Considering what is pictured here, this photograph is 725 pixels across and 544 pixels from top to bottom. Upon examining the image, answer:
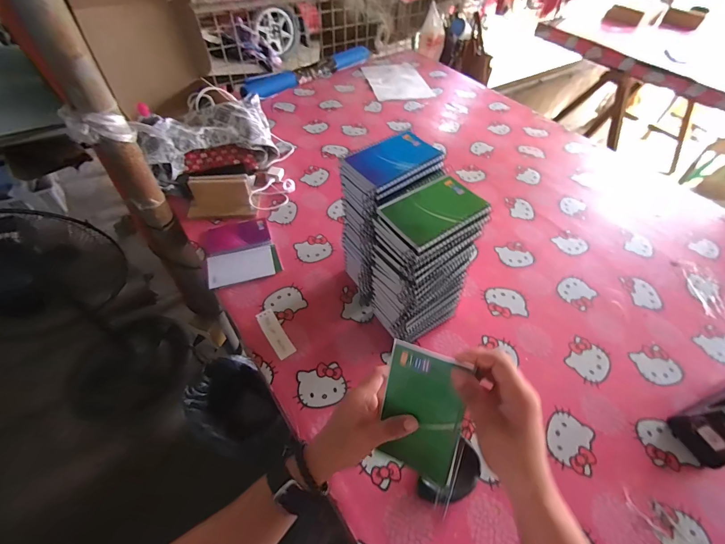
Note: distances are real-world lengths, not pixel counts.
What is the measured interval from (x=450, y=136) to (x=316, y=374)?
2.834 feet

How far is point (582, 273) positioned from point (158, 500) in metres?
1.80

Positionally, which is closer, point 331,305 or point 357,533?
point 357,533

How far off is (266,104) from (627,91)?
6.180ft

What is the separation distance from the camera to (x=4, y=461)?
1280 millimetres

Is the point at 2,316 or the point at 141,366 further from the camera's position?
the point at 141,366

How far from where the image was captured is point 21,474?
129.0cm

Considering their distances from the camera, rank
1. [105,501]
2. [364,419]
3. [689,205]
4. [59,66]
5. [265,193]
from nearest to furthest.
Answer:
[364,419]
[59,66]
[265,193]
[689,205]
[105,501]

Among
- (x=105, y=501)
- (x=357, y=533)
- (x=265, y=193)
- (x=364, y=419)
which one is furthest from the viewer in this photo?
(x=105, y=501)

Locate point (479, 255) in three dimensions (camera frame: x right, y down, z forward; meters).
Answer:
(0.265, -0.038, 0.746)

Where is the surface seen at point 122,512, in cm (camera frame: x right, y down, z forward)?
(-98.4, 98.5, 135.2)

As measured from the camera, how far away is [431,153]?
493 millimetres

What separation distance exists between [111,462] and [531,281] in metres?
1.74

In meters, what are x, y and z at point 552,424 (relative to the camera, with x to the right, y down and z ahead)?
(0.304, 0.244, 0.529)

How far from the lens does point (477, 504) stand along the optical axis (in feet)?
1.52

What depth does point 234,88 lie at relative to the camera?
121.2cm

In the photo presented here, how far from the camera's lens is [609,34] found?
6.138ft

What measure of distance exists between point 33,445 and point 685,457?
2022mm

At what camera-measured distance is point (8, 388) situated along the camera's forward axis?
4.299 ft

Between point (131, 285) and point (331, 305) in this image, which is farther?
point (131, 285)

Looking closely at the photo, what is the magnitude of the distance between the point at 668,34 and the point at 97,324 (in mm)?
3231

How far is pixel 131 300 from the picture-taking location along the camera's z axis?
150.0 cm

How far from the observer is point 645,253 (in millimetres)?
763
